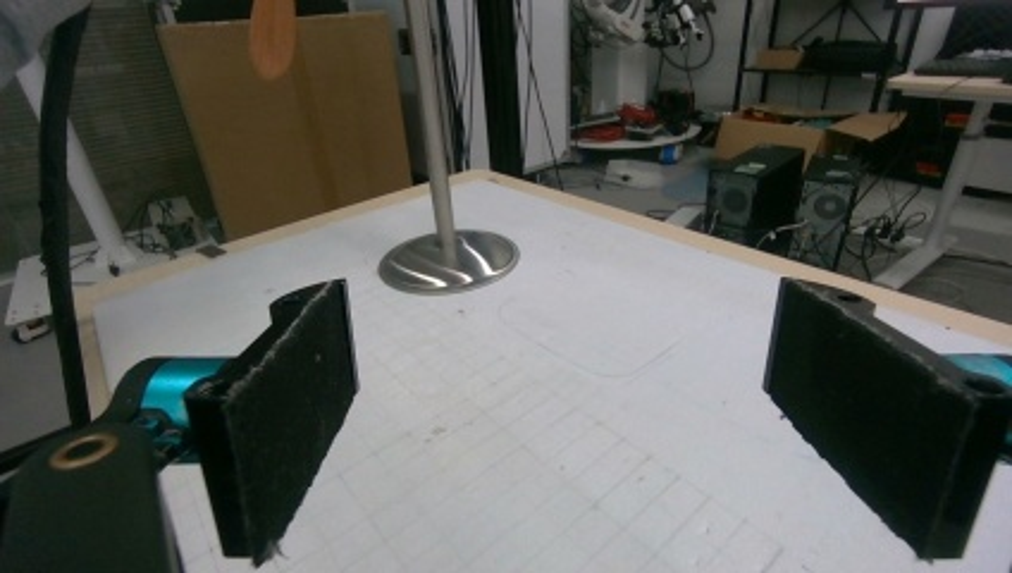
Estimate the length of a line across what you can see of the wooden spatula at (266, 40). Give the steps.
Actual size ≈ 3.5 cm
Endpoints: (251, 40), (294, 40)
Size in the image = 294 - 251 = 43 px
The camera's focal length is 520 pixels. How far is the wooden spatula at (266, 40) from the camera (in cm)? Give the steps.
Depth = focal length × actual size / size in the image = 520 × 3.5 / 43 = 42.3 cm
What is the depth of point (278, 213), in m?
1.90
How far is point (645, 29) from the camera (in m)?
2.94
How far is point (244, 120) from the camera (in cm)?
172.4
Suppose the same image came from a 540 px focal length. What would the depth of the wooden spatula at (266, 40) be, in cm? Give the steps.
Depth = focal length × actual size / size in the image = 540 × 3.5 / 43 = 44.0 cm
